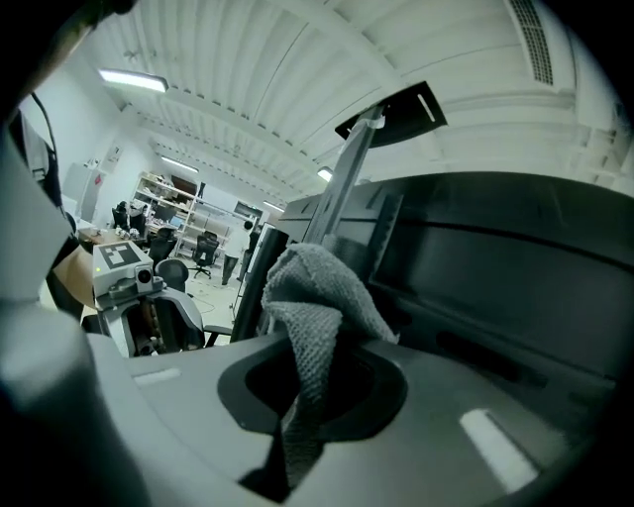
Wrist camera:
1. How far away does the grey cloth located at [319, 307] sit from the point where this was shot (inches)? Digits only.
3.4
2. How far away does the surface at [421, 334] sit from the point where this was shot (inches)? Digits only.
3.5
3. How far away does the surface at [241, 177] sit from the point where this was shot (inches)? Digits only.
154.6
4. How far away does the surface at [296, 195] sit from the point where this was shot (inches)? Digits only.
149.9
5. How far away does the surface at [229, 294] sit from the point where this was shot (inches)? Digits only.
114.6
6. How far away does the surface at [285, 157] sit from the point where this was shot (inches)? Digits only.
80.7
